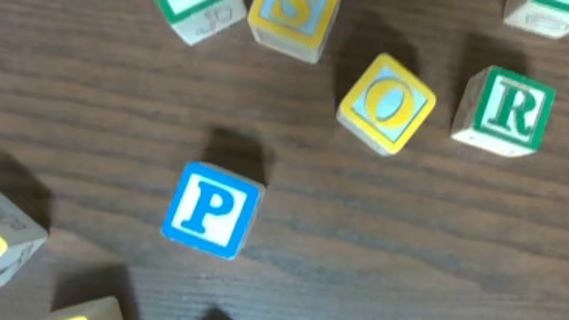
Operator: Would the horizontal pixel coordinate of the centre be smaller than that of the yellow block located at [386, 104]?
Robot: yes
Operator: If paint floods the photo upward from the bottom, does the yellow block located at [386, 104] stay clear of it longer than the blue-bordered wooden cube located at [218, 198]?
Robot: yes
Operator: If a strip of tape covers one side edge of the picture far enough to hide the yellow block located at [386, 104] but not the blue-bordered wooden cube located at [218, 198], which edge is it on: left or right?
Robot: right
